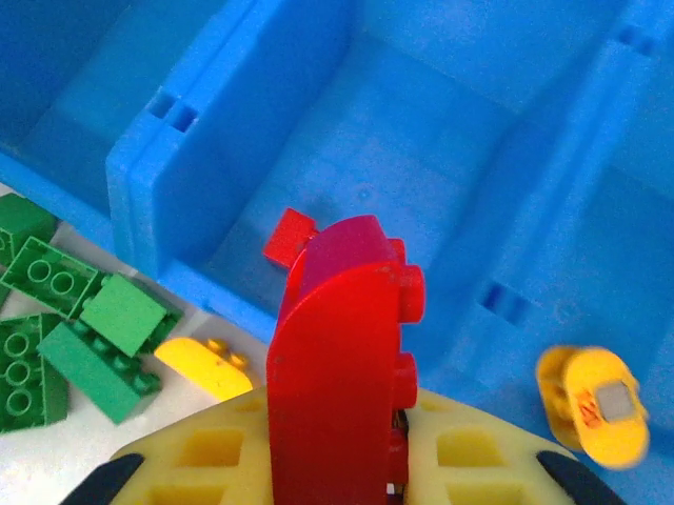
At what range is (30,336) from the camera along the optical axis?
238 mm

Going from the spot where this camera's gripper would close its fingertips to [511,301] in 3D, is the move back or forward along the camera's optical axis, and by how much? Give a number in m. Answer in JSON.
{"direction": "forward", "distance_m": 0.065}

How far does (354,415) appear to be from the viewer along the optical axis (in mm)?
64

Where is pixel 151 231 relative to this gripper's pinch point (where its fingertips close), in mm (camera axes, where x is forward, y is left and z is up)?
(88, 81, 45)

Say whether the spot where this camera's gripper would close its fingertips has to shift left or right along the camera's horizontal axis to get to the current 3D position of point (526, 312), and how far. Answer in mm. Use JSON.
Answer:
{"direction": "right", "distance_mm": 73}

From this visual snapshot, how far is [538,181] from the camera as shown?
0.168m

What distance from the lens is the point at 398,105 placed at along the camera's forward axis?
0.950 ft

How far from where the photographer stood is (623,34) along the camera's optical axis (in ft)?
0.594

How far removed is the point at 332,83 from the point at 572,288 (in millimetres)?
215

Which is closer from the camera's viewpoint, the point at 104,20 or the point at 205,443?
the point at 205,443

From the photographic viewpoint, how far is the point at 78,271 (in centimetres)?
25.1

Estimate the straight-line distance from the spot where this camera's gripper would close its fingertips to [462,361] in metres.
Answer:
0.076

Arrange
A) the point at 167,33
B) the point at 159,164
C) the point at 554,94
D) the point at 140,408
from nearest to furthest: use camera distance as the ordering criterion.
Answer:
the point at 159,164
the point at 554,94
the point at 140,408
the point at 167,33

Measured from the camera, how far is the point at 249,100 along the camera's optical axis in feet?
0.652

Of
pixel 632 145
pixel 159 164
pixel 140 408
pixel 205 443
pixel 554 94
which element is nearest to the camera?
pixel 205 443

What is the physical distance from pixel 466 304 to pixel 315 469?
116mm

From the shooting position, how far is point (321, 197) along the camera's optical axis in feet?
0.906

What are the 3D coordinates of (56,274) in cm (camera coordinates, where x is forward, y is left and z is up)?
(24.6, 16.5, -1.2)

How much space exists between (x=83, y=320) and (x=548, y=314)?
28.5 cm

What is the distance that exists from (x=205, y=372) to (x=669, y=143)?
310 mm

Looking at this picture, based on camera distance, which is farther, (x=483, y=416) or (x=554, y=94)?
(x=554, y=94)

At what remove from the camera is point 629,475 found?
23.3 centimetres

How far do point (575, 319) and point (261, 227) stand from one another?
8.41 inches

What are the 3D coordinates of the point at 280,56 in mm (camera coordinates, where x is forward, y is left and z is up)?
(206, 26, 99)

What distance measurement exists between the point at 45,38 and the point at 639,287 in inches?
16.34

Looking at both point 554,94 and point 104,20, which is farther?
point 104,20

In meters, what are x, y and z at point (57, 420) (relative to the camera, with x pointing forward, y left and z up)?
(0.235, 0.158, -0.096)
